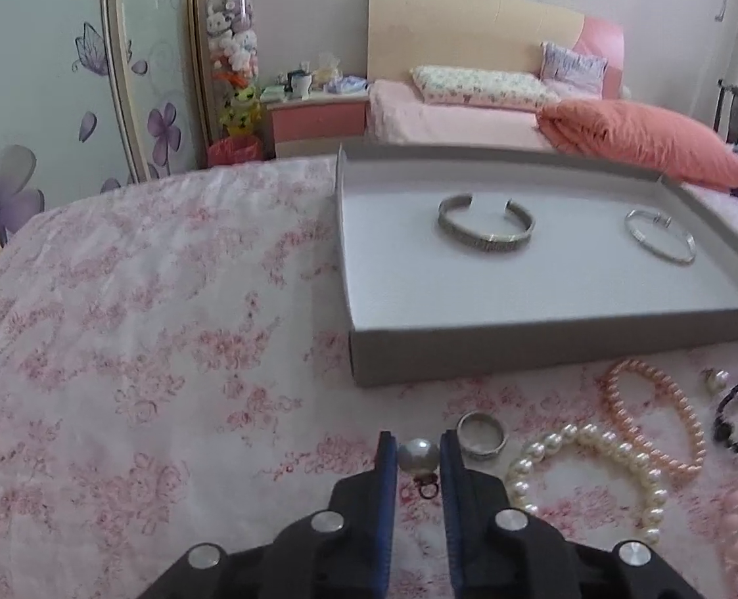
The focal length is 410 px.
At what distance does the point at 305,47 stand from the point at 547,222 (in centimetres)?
201.9

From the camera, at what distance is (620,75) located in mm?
1792

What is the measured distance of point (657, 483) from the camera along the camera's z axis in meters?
0.12

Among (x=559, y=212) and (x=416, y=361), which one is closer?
(x=416, y=361)

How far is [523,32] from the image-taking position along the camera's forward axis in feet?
5.61

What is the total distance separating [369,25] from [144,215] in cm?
190.0

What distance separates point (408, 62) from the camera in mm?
1825

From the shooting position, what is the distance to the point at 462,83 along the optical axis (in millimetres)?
1598

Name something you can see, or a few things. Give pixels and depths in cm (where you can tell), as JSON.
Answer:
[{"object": "grey tray", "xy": [551, 348], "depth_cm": 16.7}, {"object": "silver ring", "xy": [482, 435]}, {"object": "pearl earring", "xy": [416, 458], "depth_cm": 11.3}]

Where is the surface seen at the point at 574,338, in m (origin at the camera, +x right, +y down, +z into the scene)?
(0.091, 0.016, 0.163)

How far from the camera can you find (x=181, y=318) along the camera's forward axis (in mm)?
213

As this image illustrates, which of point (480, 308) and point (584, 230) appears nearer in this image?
point (480, 308)

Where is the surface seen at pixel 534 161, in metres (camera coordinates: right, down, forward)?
(0.141, -0.125, 0.320)

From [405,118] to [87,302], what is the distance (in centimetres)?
141.3

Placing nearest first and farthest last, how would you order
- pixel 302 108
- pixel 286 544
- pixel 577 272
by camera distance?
pixel 286 544
pixel 577 272
pixel 302 108

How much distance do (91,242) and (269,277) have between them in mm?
197

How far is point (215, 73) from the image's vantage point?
166.9cm

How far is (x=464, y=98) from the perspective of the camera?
1.57 m
